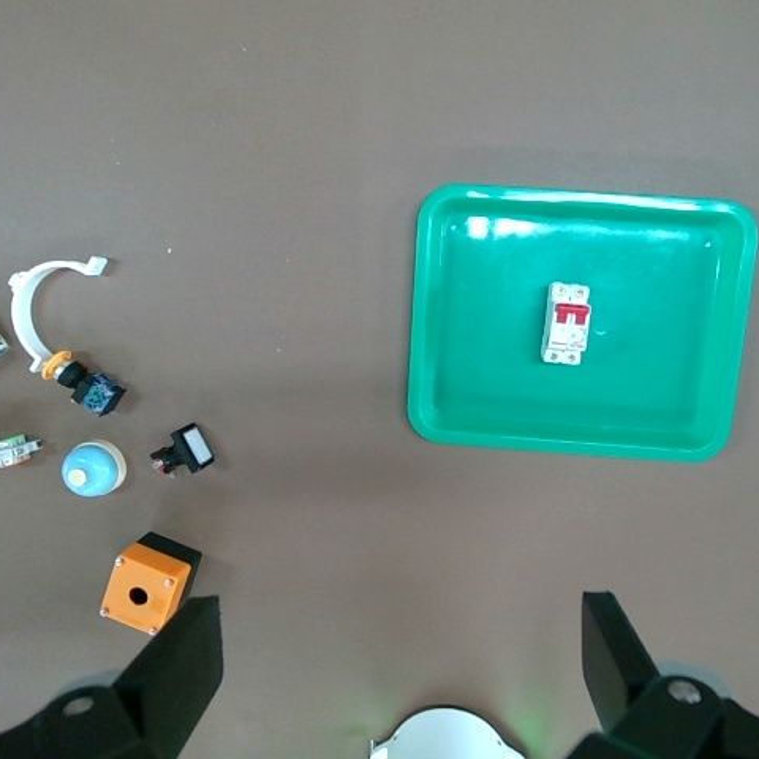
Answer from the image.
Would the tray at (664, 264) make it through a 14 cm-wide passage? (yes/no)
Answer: No
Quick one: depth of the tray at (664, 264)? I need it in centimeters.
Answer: 62.1 cm
